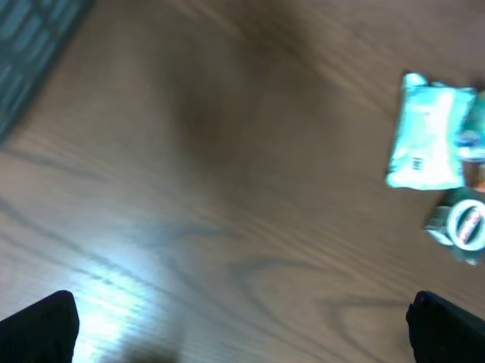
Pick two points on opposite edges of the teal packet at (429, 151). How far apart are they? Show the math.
Real size ≈ 11.2 cm
Endpoints: (423, 189), (442, 84)
Apparent size = √((442 - 423)² + (189 - 84)²) = 107 px
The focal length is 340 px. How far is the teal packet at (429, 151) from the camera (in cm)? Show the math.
Depth = focal length × real size / apparent size = 340 × 11.2 / 107 = 35.6 cm
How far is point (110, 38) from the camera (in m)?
0.322
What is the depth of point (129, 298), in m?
0.326
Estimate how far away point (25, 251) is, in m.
0.308
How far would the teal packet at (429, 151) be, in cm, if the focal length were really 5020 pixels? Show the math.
Depth = focal length × real size / apparent size = 5020 × 11.2 / 107 = 525.5 cm
